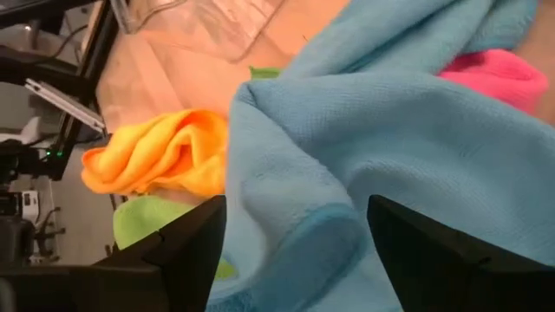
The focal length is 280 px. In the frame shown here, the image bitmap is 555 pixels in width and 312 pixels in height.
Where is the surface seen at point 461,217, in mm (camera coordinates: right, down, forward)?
(85, 27, 127)

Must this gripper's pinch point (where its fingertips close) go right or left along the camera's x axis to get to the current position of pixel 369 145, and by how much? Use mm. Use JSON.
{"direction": "right", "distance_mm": 35}

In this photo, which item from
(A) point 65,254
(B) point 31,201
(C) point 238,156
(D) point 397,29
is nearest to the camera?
(C) point 238,156

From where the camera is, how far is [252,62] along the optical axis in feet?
0.924

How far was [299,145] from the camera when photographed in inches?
5.28

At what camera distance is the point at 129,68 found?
48.9 cm

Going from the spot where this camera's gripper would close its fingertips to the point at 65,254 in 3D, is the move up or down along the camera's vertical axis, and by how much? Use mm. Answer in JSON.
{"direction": "down", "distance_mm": 1174}

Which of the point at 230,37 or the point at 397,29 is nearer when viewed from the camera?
the point at 397,29

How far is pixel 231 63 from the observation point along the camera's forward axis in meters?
0.305

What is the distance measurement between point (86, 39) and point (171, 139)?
0.491 metres

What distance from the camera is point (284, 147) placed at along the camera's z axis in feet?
0.393

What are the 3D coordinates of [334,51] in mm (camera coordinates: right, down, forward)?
(35, -64, 167)

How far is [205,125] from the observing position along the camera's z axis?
0.954ft

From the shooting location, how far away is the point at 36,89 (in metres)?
0.530

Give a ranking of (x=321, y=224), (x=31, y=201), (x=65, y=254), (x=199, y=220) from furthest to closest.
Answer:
1. (x=31, y=201)
2. (x=65, y=254)
3. (x=321, y=224)
4. (x=199, y=220)

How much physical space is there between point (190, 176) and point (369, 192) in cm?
17.7

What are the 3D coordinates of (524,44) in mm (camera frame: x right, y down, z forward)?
(132, -60, 147)

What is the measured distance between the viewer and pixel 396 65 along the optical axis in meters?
0.151

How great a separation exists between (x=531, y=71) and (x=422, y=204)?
8.0 centimetres

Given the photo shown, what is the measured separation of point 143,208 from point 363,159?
235mm

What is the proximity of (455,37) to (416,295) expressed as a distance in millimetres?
127

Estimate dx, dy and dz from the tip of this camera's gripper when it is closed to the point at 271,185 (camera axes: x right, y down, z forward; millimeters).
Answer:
(-12, -8, 2)

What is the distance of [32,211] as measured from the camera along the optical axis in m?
4.376

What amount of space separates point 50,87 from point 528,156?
702mm

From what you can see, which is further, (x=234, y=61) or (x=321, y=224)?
(x=234, y=61)

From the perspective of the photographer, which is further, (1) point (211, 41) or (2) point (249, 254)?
(1) point (211, 41)

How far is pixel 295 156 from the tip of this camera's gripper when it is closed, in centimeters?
2.0
